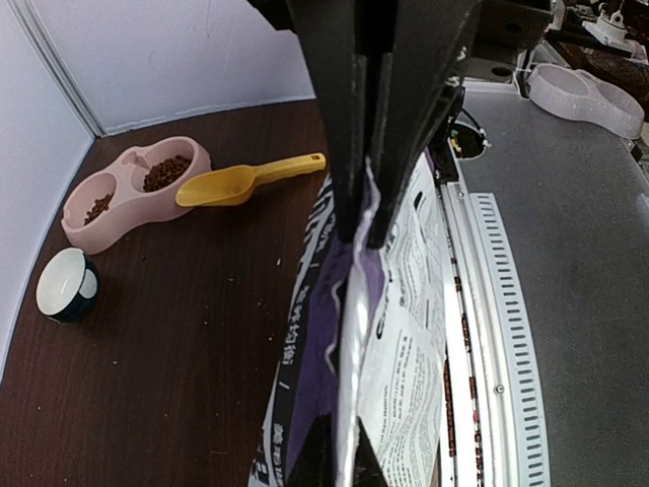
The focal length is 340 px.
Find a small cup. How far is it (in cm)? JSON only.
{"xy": [61, 282], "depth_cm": 42.3}
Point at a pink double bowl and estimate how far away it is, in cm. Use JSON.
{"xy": [127, 225], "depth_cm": 49.4}
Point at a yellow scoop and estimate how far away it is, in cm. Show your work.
Position in the image: (248, 181)
Edge pixels: (175, 195), (310, 174)
Size in pixels = sqrt((310 - 175)^2 + (195 - 174)^2) = 137 px
Physical size ≈ 20.7 cm
Depth = focal length * physical size / size in pixels = 340 * 20.7 / 137 = 51.4 cm
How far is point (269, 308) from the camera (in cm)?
41.3
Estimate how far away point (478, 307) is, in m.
0.387
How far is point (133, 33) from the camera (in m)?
0.517
